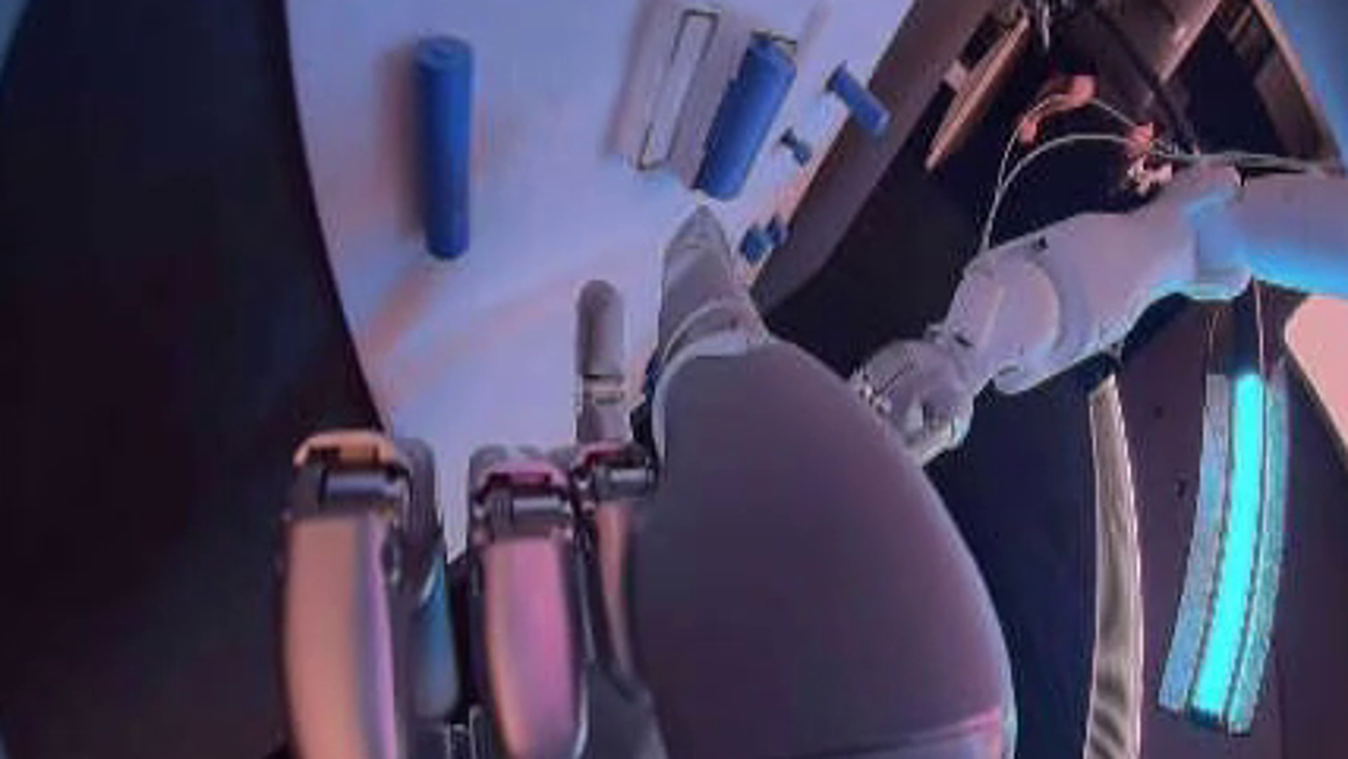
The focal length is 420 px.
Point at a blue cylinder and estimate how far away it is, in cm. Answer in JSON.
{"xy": [445, 67], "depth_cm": 7.6}
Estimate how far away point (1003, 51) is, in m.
1.077
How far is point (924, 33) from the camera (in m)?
0.327
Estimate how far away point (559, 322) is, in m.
0.215
